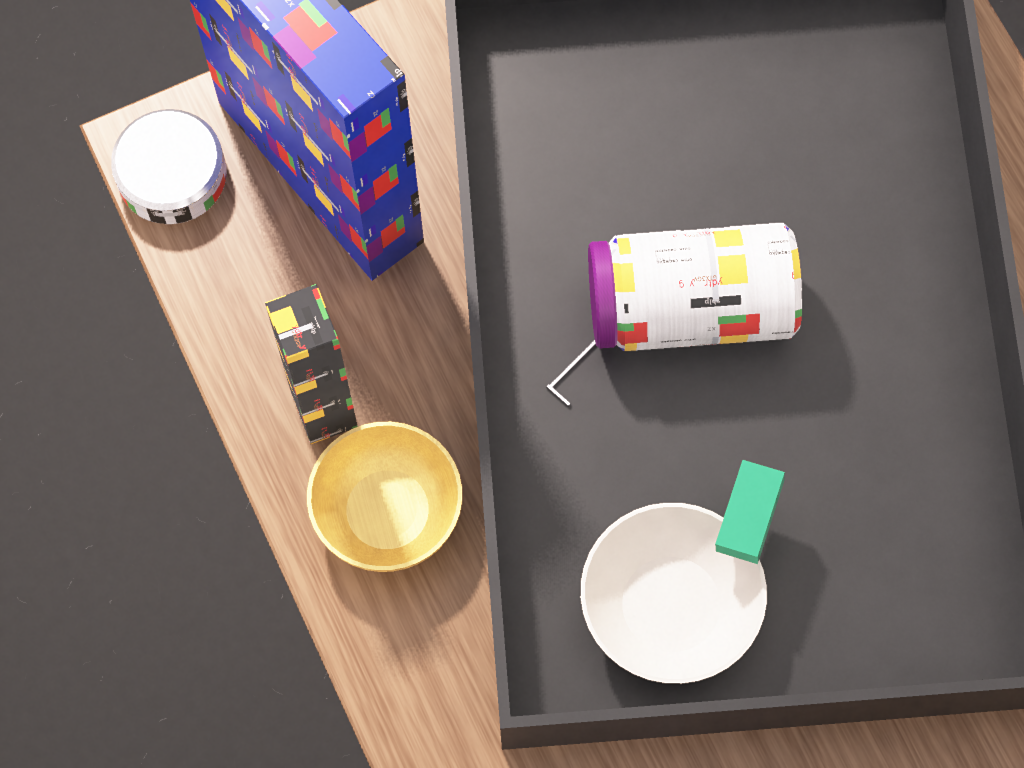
The z-distance from the camera to the spot at (x=572, y=334) is 1.84m.
The can at (x=169, y=166) appears at a camera distance of 1.85m.
When the spot at (x=763, y=687) and the spot at (x=139, y=325) are compared by distance to the camera, the closer is the spot at (x=763, y=687).
Measured from the camera, the spot at (x=801, y=464) is 1.80m away.
As the crow flies, the can at (x=169, y=166) to the box at (x=321, y=116) is 0.25m.
